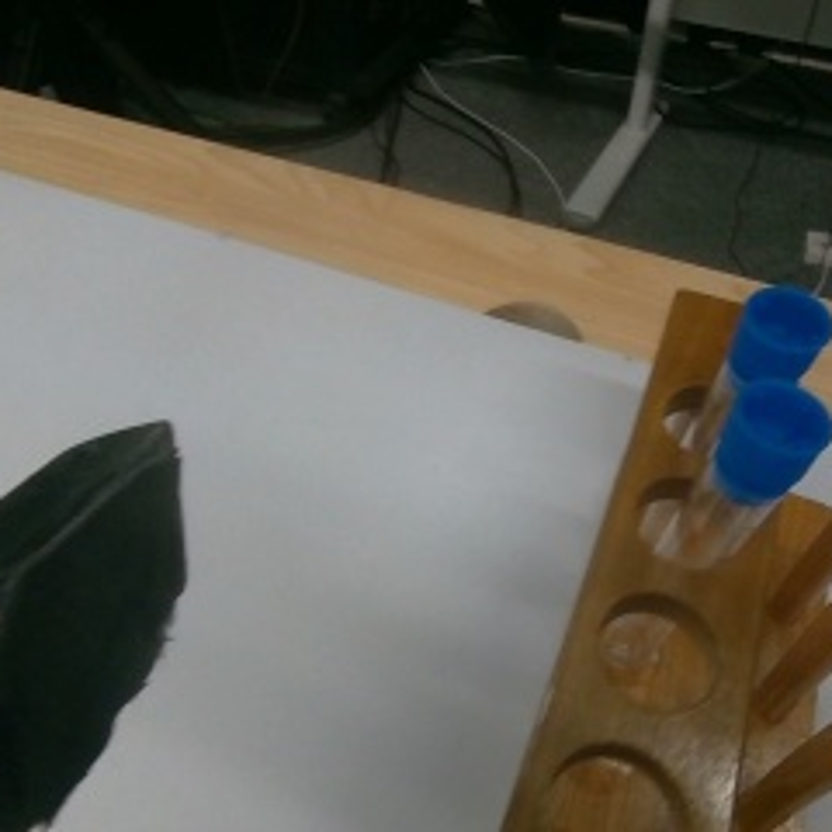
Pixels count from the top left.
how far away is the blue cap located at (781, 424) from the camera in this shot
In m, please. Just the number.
0.125
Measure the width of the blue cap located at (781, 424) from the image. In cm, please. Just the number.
1.4
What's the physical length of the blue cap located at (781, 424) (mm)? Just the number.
21
